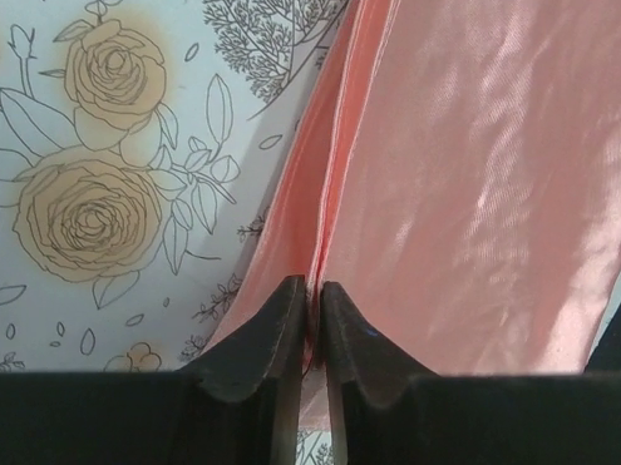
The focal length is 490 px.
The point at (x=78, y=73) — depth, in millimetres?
129
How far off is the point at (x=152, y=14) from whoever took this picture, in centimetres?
13.4
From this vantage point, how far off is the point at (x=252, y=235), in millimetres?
170
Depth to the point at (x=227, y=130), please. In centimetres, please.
15.5
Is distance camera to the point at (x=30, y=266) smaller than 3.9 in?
No.
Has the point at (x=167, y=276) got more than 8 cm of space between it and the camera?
Yes.
